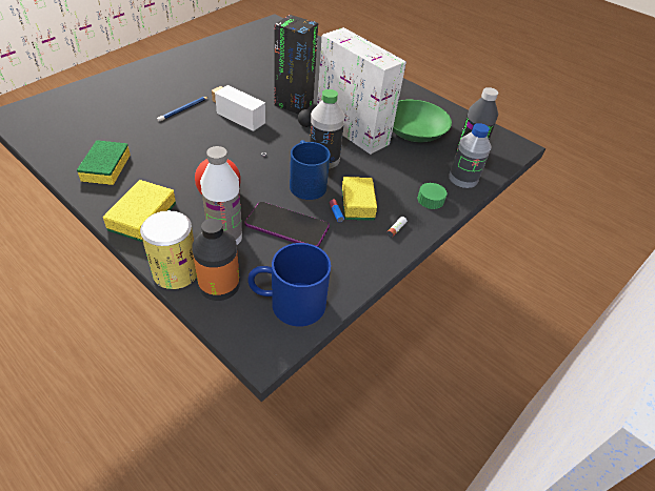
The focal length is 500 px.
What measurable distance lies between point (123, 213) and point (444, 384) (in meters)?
1.237

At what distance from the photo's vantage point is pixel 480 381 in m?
1.719

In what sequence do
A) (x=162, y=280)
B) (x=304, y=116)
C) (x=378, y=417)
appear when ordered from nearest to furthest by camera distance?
1. (x=162, y=280)
2. (x=304, y=116)
3. (x=378, y=417)

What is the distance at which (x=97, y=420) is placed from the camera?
1.521 metres

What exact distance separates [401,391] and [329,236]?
3.071ft

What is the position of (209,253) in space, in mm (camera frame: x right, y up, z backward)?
(-172, -12, -729)

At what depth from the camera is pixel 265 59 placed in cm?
135.9

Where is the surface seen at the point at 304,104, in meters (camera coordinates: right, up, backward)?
(-0.053, 0.330, -1.184)

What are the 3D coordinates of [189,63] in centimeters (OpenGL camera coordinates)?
(-36.0, 47.3, -131.1)

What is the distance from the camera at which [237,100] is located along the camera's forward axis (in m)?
1.111

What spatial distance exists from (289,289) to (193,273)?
0.185m

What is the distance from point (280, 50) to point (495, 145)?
528 mm

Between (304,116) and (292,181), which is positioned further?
(304,116)

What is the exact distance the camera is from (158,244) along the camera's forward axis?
2.390ft

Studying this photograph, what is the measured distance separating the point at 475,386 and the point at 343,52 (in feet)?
3.943

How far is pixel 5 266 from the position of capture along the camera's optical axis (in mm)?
1896

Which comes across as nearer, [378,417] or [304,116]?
[304,116]

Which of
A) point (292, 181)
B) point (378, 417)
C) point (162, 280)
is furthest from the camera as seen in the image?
point (378, 417)

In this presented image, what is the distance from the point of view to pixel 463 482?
148.2 cm

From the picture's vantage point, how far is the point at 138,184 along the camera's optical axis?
92.4 cm

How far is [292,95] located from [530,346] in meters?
1.279

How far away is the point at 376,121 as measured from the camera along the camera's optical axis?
104.1 cm
